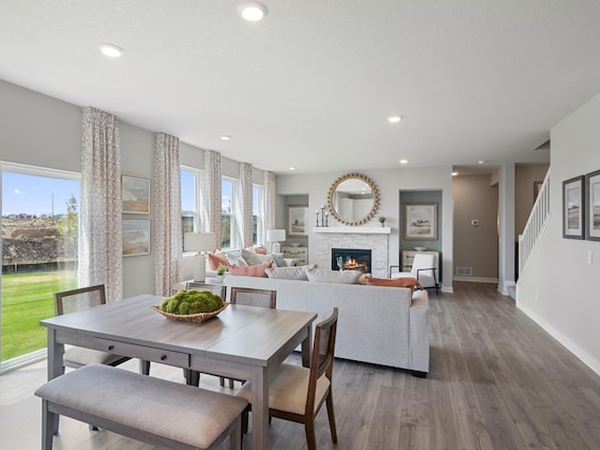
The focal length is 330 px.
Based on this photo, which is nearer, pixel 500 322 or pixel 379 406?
pixel 379 406

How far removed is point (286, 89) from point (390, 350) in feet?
8.82

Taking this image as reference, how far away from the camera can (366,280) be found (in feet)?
11.4

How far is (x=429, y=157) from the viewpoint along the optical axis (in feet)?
21.2

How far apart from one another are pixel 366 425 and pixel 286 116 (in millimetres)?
3250

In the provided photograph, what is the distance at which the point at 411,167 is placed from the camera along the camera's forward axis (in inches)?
295

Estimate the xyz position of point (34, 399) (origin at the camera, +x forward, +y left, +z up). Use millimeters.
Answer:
(2606, 2123, -1396)

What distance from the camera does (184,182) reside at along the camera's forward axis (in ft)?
18.3

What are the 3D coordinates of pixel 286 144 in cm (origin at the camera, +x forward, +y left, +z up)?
(543, 22, 131)

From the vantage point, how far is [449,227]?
24.0ft

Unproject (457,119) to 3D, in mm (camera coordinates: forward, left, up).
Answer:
(4171, -1930, 1288)

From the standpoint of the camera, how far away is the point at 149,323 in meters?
2.02

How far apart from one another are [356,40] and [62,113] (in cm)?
313

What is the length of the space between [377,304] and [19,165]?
3.72 metres

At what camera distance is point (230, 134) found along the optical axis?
486 cm

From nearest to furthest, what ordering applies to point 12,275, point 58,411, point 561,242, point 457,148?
1. point 58,411
2. point 12,275
3. point 561,242
4. point 457,148

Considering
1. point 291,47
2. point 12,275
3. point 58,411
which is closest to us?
point 58,411

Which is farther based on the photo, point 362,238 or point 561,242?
point 362,238

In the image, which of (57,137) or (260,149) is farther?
(260,149)

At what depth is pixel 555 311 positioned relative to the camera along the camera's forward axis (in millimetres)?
4378

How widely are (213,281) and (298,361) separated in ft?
6.09

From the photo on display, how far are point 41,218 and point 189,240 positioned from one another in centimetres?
178

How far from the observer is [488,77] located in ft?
9.75
